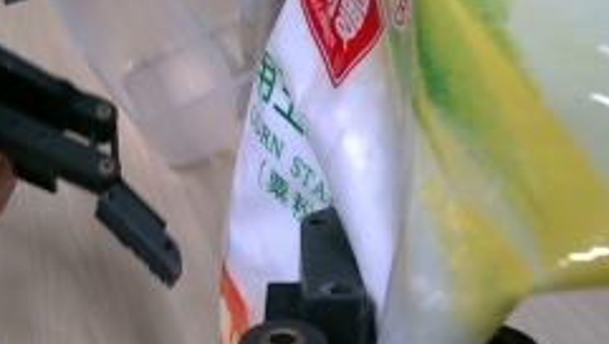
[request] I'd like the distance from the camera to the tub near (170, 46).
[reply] 42.3 cm.
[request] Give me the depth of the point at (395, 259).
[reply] 7.5 cm.
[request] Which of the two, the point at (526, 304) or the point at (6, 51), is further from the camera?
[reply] The point at (526, 304).
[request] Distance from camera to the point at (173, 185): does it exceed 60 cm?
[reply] No.
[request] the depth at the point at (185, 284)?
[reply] 28.5 cm.
